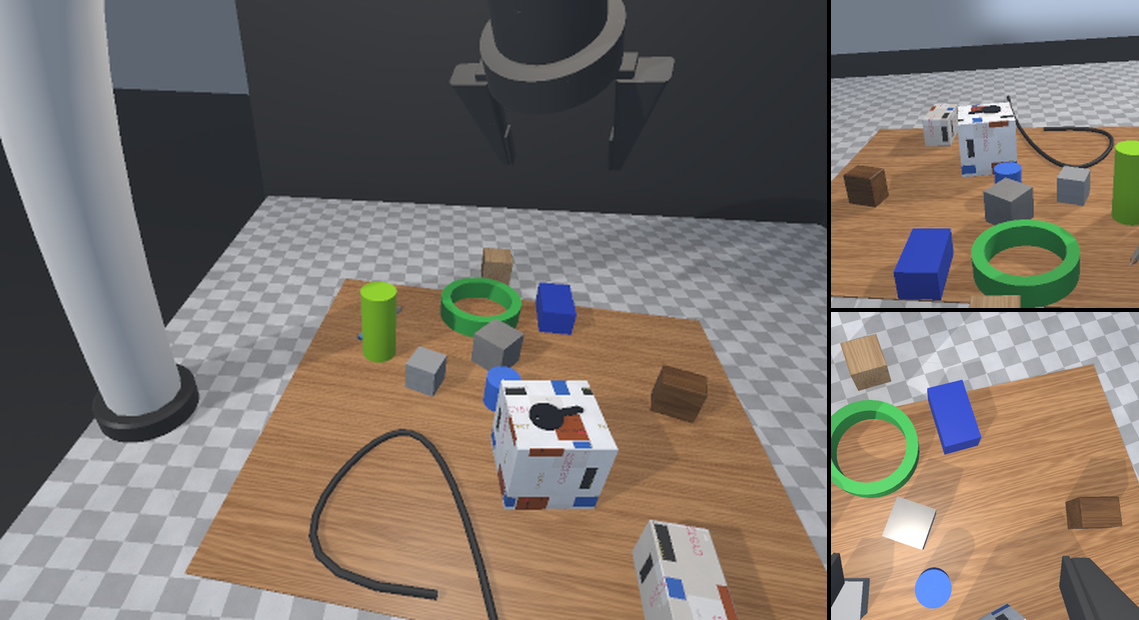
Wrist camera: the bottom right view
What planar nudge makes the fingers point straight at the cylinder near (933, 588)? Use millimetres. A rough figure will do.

left 30 millimeters, down 139 millimeters

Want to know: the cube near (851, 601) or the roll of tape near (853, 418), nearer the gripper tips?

the cube

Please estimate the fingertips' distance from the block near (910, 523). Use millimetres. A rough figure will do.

205 millimeters

